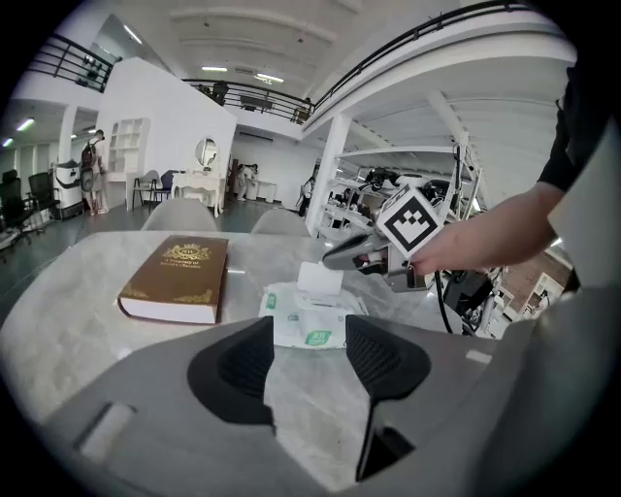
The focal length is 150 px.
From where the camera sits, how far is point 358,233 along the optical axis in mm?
278

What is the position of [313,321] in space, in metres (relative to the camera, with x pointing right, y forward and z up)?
(0.008, 0.200, -0.114)

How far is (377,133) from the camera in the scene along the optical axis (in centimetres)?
275.3

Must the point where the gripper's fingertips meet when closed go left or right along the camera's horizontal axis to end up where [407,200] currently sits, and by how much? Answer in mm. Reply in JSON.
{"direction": "right", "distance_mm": 114}

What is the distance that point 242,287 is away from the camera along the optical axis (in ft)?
0.924

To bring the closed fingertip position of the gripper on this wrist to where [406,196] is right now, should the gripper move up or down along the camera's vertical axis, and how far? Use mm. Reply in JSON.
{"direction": "up", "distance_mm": 113}

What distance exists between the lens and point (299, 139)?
413.1 centimetres

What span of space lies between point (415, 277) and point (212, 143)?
3.836 m

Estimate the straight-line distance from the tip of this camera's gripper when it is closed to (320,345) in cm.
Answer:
12.1

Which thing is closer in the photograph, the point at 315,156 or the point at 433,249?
the point at 433,249

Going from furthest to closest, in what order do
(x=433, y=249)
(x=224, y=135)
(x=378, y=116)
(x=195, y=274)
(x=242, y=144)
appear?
(x=242, y=144) → (x=224, y=135) → (x=378, y=116) → (x=195, y=274) → (x=433, y=249)

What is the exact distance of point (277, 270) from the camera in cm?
37.7

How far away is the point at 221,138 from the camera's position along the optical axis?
2.434m

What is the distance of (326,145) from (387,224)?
9.713ft

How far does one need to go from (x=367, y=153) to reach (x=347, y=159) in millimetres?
688

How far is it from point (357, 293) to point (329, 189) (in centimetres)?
259.2

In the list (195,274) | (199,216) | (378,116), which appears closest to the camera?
(195,274)

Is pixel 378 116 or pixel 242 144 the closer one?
pixel 378 116

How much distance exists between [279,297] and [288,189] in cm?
590.1

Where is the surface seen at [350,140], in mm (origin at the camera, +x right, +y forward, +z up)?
(1155, 3438, 2873)

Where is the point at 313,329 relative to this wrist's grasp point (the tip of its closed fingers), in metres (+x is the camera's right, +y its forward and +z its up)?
(-0.001, 0.081, -0.068)

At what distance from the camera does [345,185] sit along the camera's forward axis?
2.121 metres

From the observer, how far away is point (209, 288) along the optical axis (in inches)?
7.60

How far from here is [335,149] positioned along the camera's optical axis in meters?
2.354

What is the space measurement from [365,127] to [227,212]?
12.553 ft

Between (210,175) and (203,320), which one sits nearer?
(203,320)

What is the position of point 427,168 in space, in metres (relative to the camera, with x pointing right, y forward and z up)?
(1.324, 1.254, 0.851)
